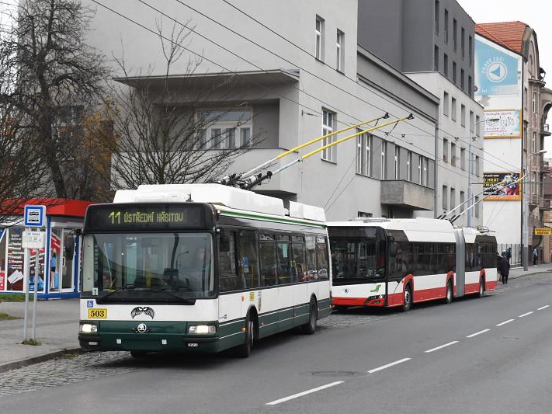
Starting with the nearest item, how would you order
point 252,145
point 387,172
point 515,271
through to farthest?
point 252,145, point 387,172, point 515,271

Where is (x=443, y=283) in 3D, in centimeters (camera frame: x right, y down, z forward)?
(590, 270, 3160)

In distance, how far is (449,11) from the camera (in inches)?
2306

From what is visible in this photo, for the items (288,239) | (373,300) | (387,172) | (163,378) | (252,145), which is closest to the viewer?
(163,378)

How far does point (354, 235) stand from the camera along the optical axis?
2583 centimetres

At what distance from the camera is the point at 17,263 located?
93.1 feet

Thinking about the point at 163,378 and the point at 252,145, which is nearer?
the point at 163,378

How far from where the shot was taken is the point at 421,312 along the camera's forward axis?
89.8 feet

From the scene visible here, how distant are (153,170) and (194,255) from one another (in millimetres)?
12138

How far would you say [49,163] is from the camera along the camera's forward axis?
2306cm

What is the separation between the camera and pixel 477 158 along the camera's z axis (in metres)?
68.3

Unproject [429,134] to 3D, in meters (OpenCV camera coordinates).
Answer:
(9.30, -4.37, 54.35)

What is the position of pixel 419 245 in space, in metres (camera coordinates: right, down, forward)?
(4.59, 1.22, 28.69)

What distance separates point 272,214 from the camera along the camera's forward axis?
56.2ft

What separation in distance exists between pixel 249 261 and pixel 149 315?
2.65 meters

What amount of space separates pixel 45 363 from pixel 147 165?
11.7m

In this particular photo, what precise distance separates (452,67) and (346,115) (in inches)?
928

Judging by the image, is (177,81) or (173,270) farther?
(177,81)

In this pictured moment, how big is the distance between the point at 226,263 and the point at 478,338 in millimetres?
7137

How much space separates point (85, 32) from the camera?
122 feet

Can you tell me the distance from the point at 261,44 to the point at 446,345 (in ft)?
63.5

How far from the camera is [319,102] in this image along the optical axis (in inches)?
1412

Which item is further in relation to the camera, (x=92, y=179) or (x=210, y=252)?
(x=92, y=179)
